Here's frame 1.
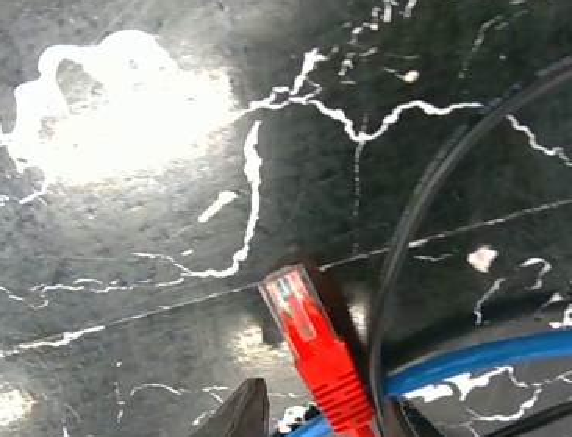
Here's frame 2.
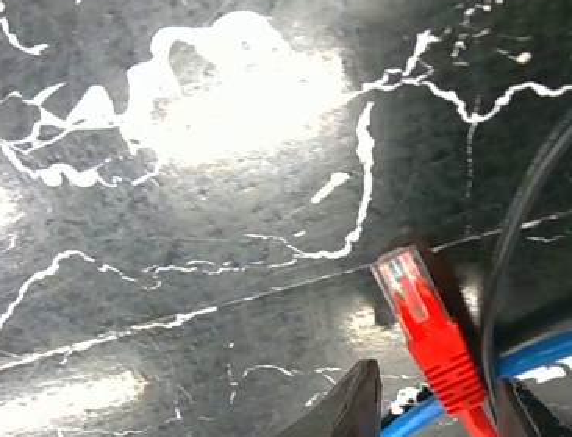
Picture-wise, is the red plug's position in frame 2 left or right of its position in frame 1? right
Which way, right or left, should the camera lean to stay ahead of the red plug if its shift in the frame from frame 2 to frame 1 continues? left
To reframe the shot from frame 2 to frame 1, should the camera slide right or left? right
